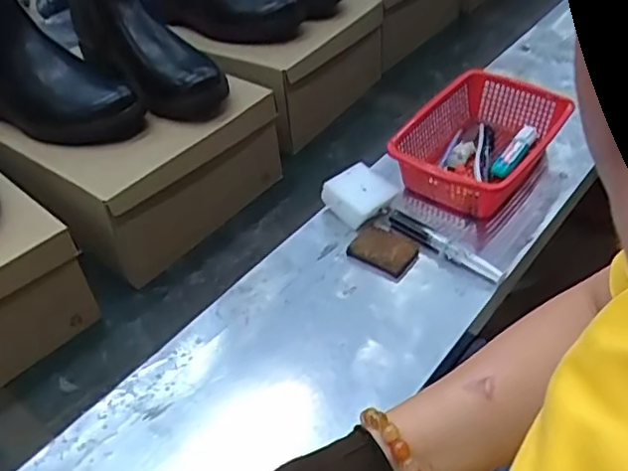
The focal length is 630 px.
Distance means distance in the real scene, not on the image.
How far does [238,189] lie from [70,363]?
0.28 m

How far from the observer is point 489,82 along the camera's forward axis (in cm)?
83.8

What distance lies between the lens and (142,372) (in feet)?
1.97

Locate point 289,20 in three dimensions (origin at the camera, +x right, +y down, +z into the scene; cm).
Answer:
(-3.3, -29.1, 85.3)

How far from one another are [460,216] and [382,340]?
191 millimetres

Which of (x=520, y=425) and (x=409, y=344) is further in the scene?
(x=409, y=344)

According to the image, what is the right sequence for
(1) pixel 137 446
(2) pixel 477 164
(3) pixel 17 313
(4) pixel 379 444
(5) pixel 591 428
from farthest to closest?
(2) pixel 477 164
(3) pixel 17 313
(1) pixel 137 446
(4) pixel 379 444
(5) pixel 591 428

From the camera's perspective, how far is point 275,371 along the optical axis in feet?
1.98

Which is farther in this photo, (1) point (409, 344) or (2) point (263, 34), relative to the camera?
(2) point (263, 34)

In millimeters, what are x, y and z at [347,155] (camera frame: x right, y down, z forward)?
(47, -114, 895)

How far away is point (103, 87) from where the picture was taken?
0.70 meters

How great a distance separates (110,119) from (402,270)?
1.189 ft

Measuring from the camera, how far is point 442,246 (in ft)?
2.24

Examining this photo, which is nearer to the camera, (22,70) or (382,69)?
(22,70)

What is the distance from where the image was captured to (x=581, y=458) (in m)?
0.27

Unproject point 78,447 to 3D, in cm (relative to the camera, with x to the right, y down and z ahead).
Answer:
(-20.5, 18.5, 54.8)

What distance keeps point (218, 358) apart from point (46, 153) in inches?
12.17

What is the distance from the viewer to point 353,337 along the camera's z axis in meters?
0.63

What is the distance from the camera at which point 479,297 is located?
2.100 feet

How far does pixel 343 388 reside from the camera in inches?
23.35

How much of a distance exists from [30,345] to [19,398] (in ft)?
0.18

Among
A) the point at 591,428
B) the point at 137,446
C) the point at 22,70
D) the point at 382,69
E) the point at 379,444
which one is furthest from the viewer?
the point at 382,69

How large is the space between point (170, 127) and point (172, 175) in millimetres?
65
